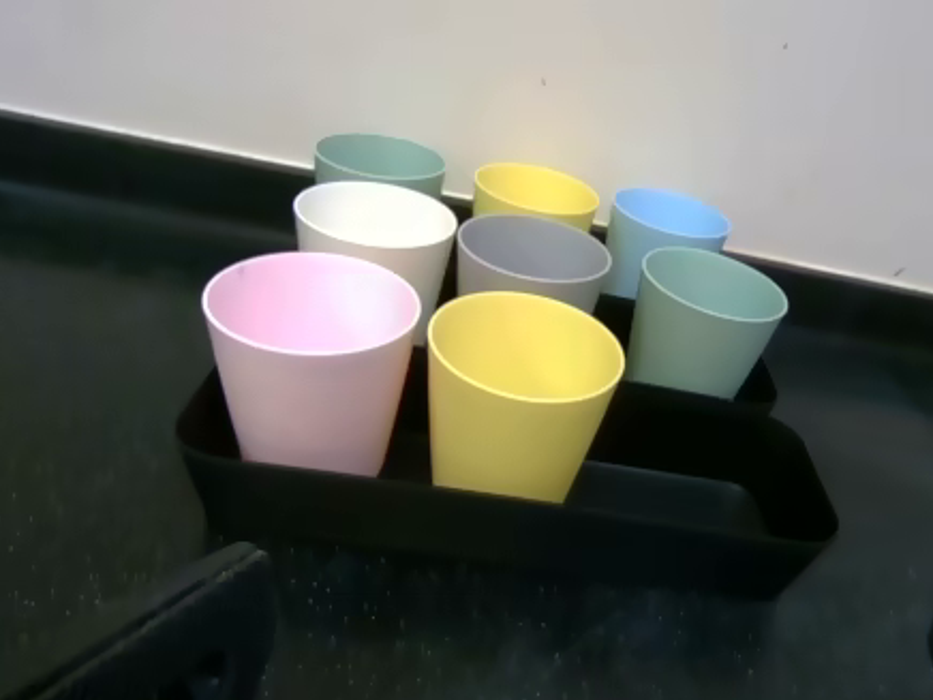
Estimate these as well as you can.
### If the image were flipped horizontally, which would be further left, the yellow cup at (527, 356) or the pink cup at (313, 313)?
the yellow cup

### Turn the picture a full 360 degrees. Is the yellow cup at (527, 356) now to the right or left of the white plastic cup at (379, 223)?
right

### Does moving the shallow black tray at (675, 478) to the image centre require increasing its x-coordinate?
no

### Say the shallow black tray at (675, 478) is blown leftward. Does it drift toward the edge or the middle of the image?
the middle

